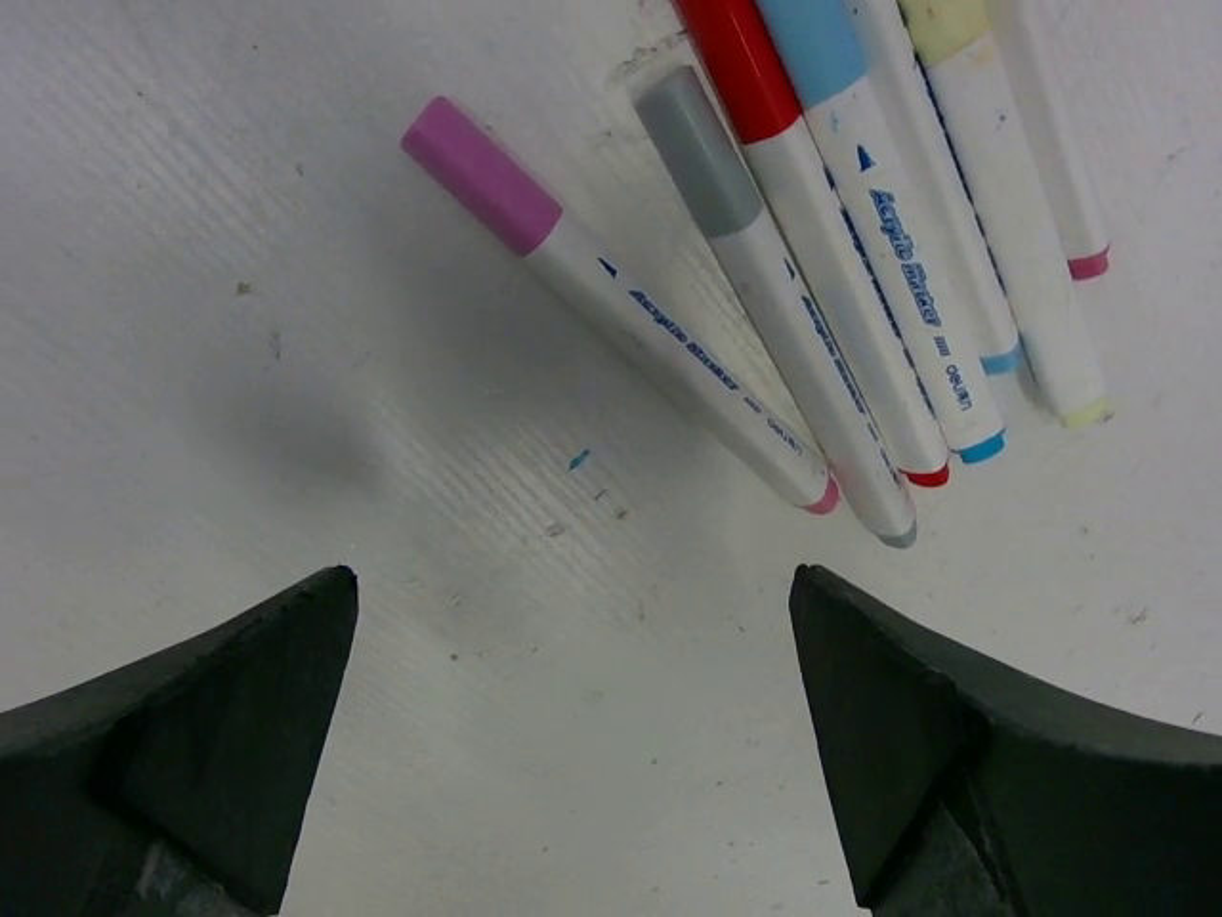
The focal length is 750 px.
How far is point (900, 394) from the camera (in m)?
0.17
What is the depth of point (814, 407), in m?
0.17
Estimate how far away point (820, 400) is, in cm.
16.9
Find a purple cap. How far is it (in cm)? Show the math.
Pixel: (443, 142)
Edge pixels: (418, 117), (547, 236)
Span in the image = sqrt((547 - 418)^2 + (236 - 117)^2) = 176 px
Actual span: about 3.1 cm
Distance from the camera = focal length * actual span / span in the image = 750 * 3.1 / 176 = 13.2 cm
